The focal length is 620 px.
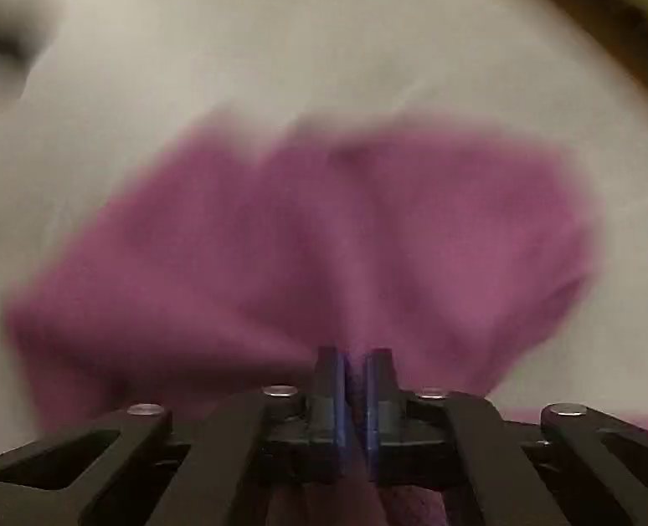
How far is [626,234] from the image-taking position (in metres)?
0.327

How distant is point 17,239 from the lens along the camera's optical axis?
0.246 metres

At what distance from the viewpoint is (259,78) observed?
338 mm

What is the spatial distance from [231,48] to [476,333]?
10.08 inches

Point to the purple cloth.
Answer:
(302, 242)

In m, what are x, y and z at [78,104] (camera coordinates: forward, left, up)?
(0.298, 0.129, 0.081)

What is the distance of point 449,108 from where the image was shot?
0.357 metres

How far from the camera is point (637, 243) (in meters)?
0.325

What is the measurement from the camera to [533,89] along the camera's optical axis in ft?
1.281

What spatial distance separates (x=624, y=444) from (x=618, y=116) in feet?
1.255

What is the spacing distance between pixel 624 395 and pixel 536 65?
0.831 feet

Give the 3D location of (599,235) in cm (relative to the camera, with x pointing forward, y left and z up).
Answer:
(32.1, -15.4, 1.4)

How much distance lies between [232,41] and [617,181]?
0.253 metres

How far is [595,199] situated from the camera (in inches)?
13.30

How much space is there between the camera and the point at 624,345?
28.0cm
